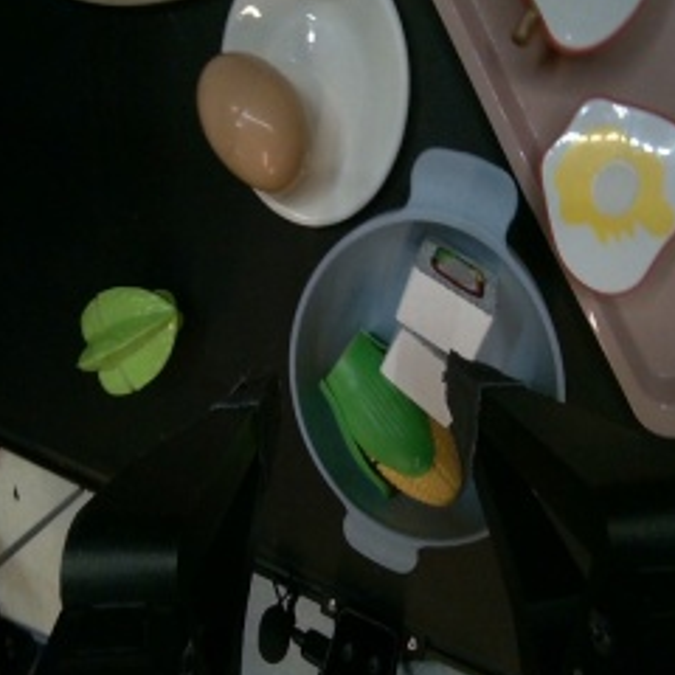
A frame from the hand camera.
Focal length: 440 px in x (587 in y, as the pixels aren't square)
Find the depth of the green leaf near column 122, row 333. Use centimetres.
29.6
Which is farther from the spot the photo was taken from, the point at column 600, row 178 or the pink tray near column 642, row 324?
pink tray near column 642, row 324
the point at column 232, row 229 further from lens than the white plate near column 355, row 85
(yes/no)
Yes
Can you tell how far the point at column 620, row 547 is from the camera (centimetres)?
7.0
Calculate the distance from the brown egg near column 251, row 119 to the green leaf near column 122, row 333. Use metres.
0.154
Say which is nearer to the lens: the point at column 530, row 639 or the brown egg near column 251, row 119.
point at column 530, row 639
